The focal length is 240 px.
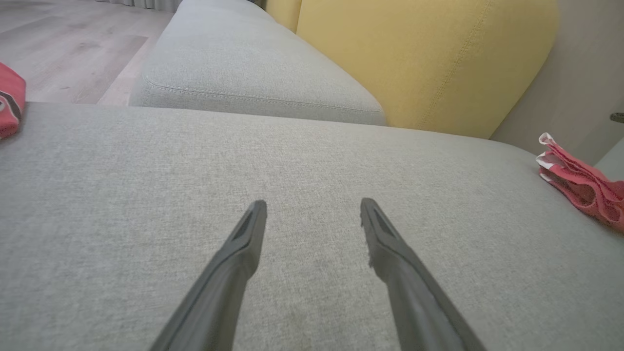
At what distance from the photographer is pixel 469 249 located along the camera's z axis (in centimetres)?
18.3

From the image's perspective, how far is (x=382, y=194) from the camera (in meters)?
0.211

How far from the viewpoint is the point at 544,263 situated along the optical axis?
0.637 ft

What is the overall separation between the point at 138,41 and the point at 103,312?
2.179 m

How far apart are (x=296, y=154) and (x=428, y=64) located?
487 millimetres

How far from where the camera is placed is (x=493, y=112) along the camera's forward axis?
0.603m

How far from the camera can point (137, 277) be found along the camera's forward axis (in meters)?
0.114

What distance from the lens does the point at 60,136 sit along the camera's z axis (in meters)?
0.183

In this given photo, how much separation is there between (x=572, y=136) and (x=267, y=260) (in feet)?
2.533

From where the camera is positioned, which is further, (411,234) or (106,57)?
(106,57)

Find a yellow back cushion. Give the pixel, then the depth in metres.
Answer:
[424, 58], 0.546 metres

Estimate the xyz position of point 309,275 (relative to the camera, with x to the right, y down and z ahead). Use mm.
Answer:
(-2, 52, 136)

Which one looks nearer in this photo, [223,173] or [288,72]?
[223,173]

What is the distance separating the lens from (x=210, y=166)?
0.620ft

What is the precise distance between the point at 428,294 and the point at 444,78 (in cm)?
59.8

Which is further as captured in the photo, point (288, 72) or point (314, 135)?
point (288, 72)

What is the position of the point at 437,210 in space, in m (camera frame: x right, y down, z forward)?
(0.112, 0.022, 0.212)

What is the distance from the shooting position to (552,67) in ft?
1.825
